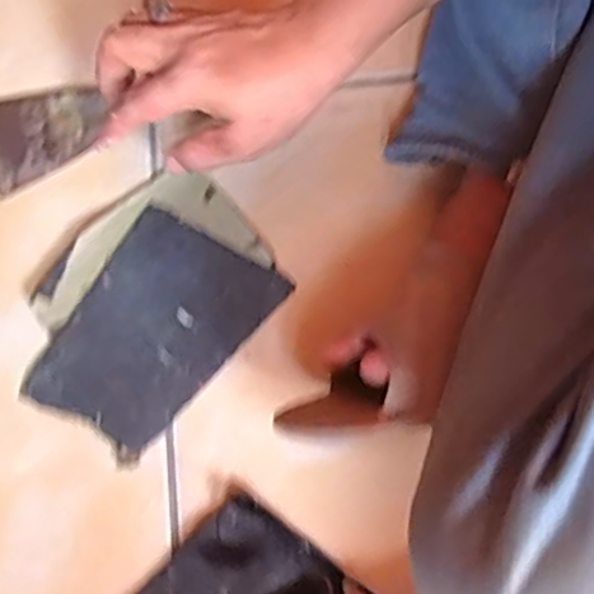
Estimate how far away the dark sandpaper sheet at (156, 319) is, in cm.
46.4
